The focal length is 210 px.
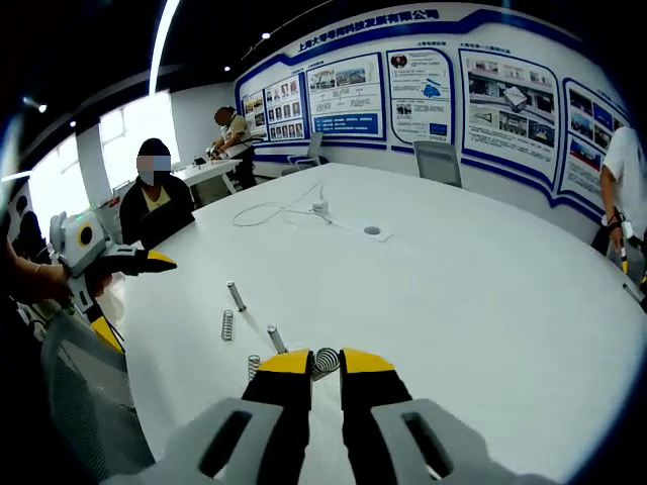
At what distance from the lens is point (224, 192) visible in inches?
113.49

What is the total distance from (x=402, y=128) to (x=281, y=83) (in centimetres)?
224.2

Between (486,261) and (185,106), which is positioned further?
(185,106)

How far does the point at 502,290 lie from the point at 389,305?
0.233 meters

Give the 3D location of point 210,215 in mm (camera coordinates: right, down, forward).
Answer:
(-433, -127, 702)

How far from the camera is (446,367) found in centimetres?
20.8

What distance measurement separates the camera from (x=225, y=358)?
9.63 inches

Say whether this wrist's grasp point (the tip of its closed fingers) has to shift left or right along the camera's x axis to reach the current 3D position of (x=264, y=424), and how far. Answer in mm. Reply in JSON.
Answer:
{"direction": "left", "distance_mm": 22}

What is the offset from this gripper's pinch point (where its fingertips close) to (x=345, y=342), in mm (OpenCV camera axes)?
(20, 61, 138)

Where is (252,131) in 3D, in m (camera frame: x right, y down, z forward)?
(-1.603, -2.525, 3.849)

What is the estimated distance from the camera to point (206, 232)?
58.4 cm

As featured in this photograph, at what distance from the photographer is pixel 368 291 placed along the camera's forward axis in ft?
1.112

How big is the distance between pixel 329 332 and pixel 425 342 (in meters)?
0.134

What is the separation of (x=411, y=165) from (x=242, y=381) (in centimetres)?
231.6

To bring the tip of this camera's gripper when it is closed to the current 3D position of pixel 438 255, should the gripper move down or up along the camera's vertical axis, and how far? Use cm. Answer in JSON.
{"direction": "up", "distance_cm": 5.1}

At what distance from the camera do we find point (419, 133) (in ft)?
5.785

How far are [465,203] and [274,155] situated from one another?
3.784 metres

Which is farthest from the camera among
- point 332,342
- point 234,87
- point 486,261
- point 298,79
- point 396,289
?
point 234,87

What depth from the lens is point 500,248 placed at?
39.9 centimetres

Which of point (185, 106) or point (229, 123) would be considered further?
point (185, 106)

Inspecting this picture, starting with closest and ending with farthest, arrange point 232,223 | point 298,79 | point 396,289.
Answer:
point 396,289, point 232,223, point 298,79

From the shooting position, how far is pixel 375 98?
186.1 cm

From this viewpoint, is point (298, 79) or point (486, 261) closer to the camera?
point (486, 261)

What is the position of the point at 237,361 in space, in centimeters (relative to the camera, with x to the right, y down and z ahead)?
(-12.2, 15.1, 24.2)

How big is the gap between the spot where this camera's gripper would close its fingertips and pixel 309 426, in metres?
0.137

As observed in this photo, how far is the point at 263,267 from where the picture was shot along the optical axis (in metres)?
0.417

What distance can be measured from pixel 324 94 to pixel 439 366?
118.73 inches
